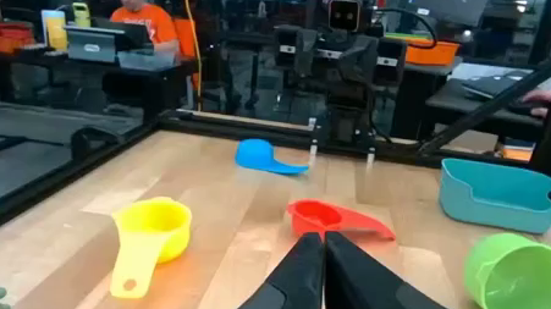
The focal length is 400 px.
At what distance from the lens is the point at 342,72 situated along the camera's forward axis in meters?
0.537

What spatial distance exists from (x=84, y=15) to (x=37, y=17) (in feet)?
0.844

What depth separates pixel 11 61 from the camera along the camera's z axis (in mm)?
2115

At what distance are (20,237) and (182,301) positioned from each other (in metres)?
0.200

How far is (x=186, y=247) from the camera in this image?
1.367 ft

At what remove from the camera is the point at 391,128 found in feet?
3.733

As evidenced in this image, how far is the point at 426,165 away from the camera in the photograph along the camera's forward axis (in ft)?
2.417

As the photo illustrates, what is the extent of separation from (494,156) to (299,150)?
0.388m

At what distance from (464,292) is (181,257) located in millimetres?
289

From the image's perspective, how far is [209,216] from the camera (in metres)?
0.486

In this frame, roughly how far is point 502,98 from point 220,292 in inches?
23.52

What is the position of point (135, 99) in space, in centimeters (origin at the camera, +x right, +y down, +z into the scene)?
(-99.6, -38.7, 284.6)

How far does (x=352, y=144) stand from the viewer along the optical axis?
75.4 centimetres

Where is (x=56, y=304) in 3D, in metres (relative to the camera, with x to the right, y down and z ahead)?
(-0.180, 0.124, 0.320)

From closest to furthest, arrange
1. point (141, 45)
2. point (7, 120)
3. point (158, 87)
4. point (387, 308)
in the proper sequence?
point (387, 308)
point (141, 45)
point (158, 87)
point (7, 120)

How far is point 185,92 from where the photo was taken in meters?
2.644

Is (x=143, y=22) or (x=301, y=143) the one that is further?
(x=143, y=22)

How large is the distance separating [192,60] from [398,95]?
183.6cm

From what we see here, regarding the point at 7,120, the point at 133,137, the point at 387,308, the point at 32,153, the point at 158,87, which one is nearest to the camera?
the point at 387,308

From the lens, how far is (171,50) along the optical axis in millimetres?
2422

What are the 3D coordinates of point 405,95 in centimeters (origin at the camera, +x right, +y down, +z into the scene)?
(35.7, -16.1, 109.4)

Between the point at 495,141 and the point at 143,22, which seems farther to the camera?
the point at 143,22

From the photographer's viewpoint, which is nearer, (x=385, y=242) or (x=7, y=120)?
(x=385, y=242)
